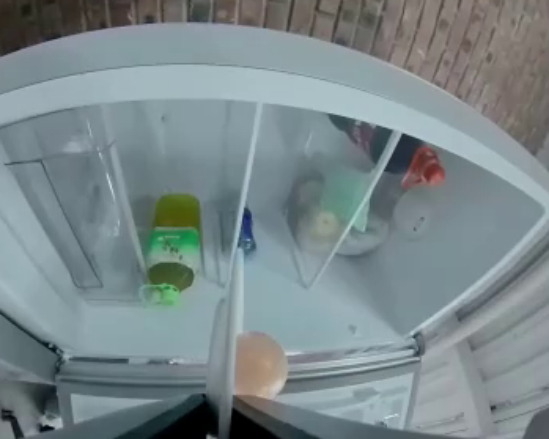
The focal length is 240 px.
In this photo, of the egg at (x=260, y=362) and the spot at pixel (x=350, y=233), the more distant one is the spot at pixel (x=350, y=233).
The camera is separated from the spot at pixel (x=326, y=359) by 43.4 cm.
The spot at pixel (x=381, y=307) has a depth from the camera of 56.7 cm.
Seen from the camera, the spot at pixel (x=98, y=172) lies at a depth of 24.3 cm.
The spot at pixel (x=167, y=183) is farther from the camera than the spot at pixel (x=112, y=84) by 48.5 cm.
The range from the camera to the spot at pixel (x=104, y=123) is 22.1 cm.
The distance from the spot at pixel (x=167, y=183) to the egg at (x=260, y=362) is 57.1 cm.
